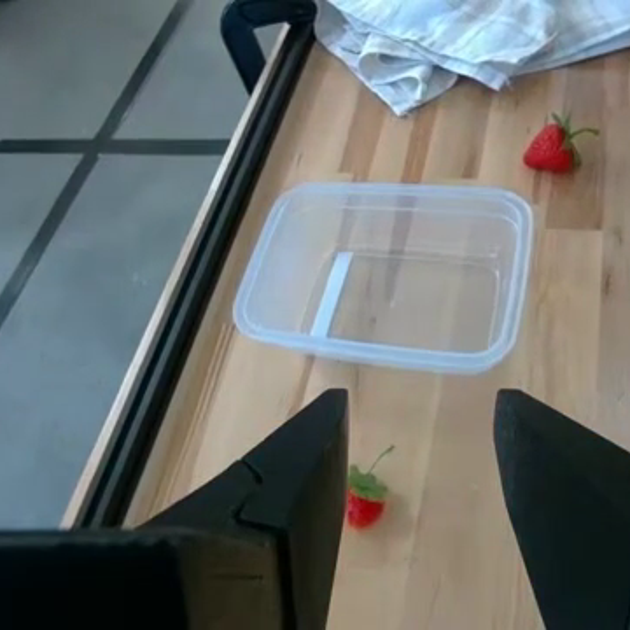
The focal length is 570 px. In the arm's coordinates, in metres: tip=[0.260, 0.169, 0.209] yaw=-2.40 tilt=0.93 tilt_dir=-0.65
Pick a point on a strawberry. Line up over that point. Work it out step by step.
Strawberry: at (368, 504)
Where the gripper would land: (503, 578)
Error right in the picture ≈ -0.069 m
Error up in the picture ≈ 0.039 m
Picture right, in the arm's axes = (cos(yaw), sin(yaw)) = (cos(-2.40), sin(-2.40)) = (-0.737, -0.675)
Picture up, in the arm's axes = (-sin(yaw), cos(yaw)) = (0.675, -0.737)
Move = error right × picture right + error up × picture up = -0.069 × (-0.737, -0.675) + 0.039 × (0.675, -0.737) = (0.077, 0.018) m
New position = tip + move = (0.260, 0.169) + (0.077, 0.018) = (0.337, 0.187) m
Distance to move = √(0.077² + 0.018²) = 0.079 m
Already lined up (within 0.02 m)? 0.079 ≥ 0.02, so no
